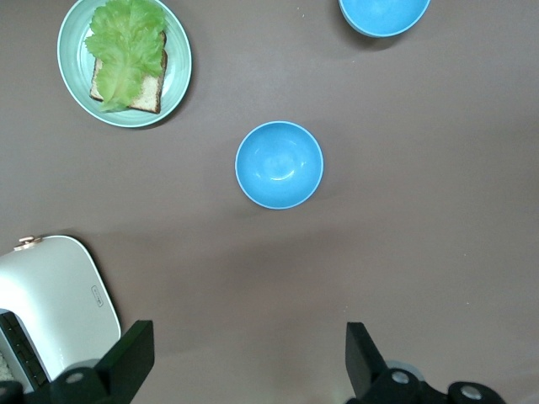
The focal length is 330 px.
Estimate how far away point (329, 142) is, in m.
0.548
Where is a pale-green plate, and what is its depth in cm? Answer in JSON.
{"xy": [76, 61], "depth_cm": 50.2}
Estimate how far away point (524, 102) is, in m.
0.540
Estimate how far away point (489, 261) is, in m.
0.598
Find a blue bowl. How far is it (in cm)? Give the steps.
Pixel: (280, 160)
Edge pixels: (248, 196), (310, 134)
Span in pixels = sqrt((310 - 248)^2 + (196 - 134)^2) = 88 px
Actual span: about 13.8 cm
Depth = focal length * actual span / span in pixels = 330 * 13.8 / 88 = 51.8 cm
